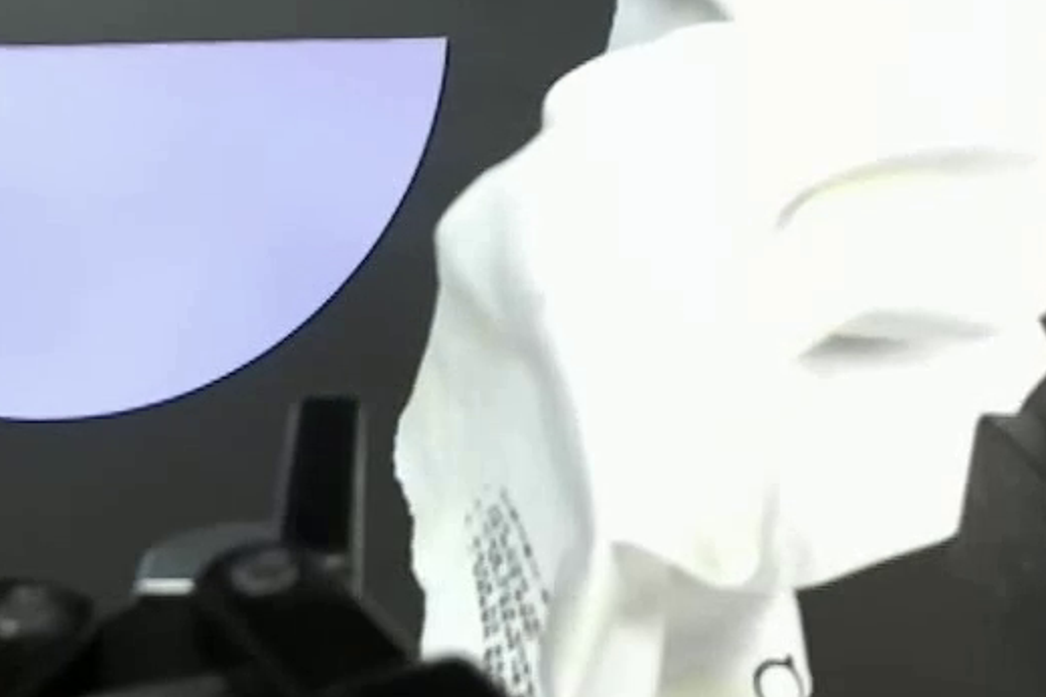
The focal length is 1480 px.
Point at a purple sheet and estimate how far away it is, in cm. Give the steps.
Pixel: (39, 222)
Opposite edges: (68, 47), (73, 418)
Apparent span = √((73 − 68)² + (418 − 47)²) = 371 px
Physical span ≈ 11.8 cm
Distance = focal length × physical span ÷ apparent span = 1480 × 11.8 ÷ 371 = 47.1 cm
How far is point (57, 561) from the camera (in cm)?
46.3
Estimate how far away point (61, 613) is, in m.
0.115
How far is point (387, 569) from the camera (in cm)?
45.1
